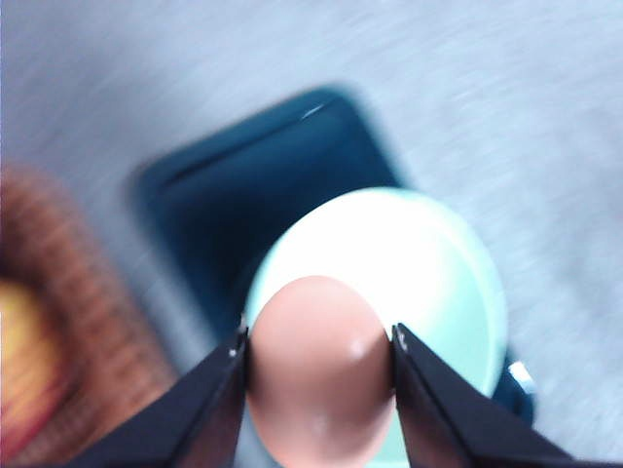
(1) I'd like to know which is nearer the camera: the point at <87, 408> or the bowl at pixel <428, 264>.
Solution: point at <87, 408>
(2) how far away is the egg at pixel <320, 370> from the camera in this shot
Answer in millimeters. Roughly is fine. Leave out the unit.
Solution: 109
(3) How much extra depth does the point at <575, 114> have over the point at <54, 110> (millimeters)? Roughly is fine. Leave out the unit.
Solution: 127
